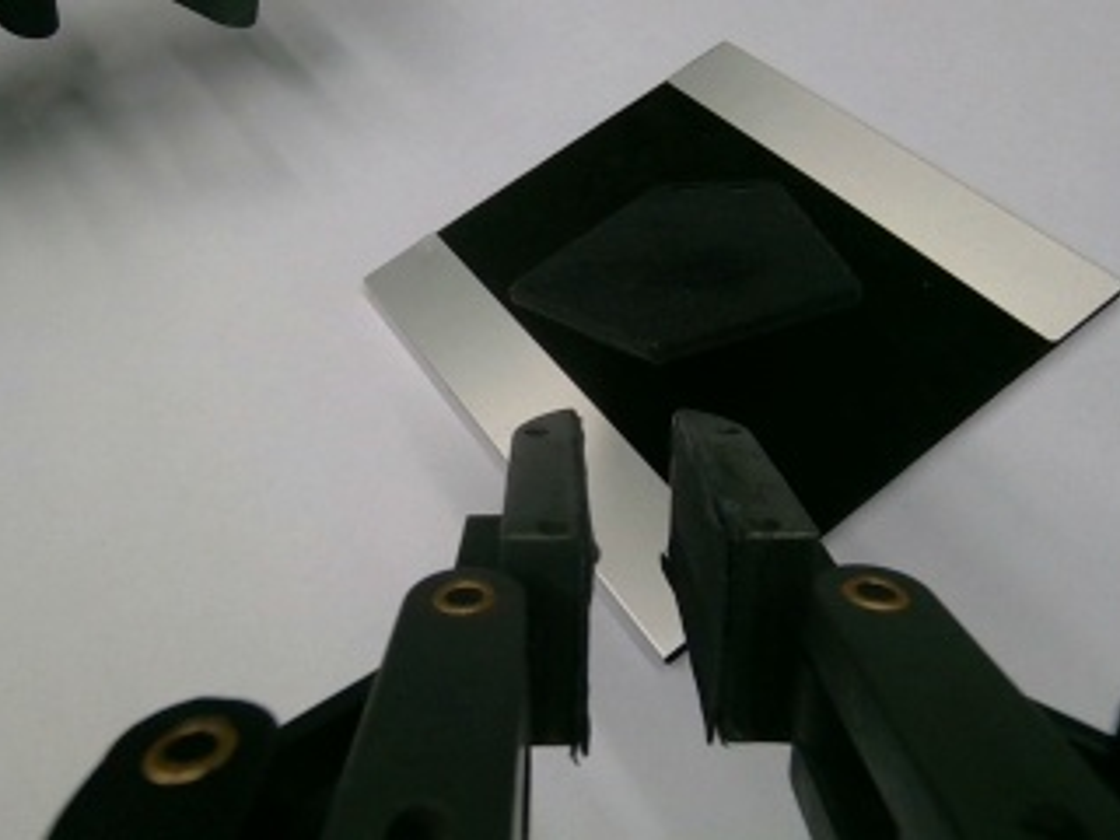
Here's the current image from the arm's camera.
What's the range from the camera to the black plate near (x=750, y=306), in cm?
22.3
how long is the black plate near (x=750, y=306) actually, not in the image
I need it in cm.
9.0
